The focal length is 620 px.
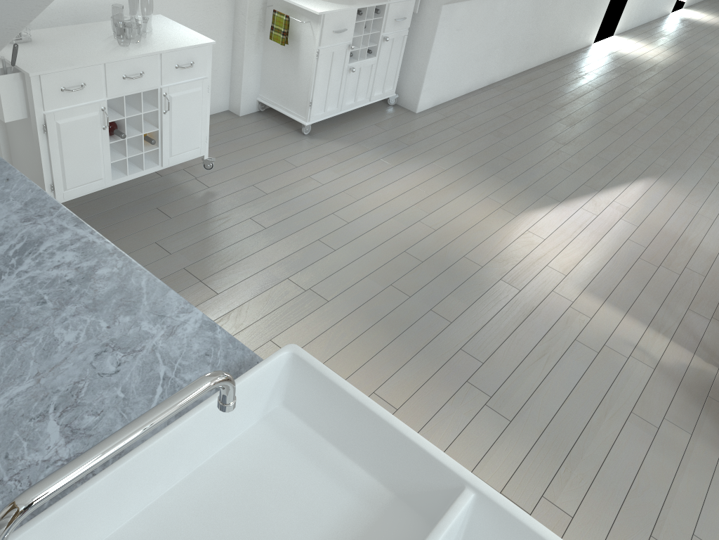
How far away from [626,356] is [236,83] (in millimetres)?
3207

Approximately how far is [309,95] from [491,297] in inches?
79.1

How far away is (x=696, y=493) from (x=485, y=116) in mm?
3739

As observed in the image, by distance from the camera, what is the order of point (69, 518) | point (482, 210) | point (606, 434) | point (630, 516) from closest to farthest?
1. point (69, 518)
2. point (630, 516)
3. point (606, 434)
4. point (482, 210)

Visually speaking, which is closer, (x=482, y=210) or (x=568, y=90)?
(x=482, y=210)

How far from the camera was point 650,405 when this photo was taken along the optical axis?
9.70ft

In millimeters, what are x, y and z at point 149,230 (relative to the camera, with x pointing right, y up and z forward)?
(-1135, 114, 3371)

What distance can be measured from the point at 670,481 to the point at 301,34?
135 inches

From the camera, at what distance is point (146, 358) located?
1.40m

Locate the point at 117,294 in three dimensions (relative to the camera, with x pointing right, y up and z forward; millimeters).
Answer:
(-601, -107, 1546)

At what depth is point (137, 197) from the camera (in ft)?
11.8

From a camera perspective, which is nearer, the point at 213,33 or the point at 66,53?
the point at 66,53

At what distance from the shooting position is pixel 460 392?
2.81 metres

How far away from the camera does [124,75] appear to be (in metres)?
2.96

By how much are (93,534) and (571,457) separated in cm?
206

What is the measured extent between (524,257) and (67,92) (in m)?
2.65

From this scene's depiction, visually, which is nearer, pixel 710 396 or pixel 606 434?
pixel 606 434

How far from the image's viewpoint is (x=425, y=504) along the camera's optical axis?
129 cm

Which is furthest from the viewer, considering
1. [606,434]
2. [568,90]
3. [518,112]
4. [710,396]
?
[568,90]

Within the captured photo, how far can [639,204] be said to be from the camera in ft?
15.4

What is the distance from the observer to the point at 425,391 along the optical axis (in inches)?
109

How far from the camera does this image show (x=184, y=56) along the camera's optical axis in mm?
3192

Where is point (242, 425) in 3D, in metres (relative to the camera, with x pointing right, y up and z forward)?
(-0.26, -0.38, 1.38)
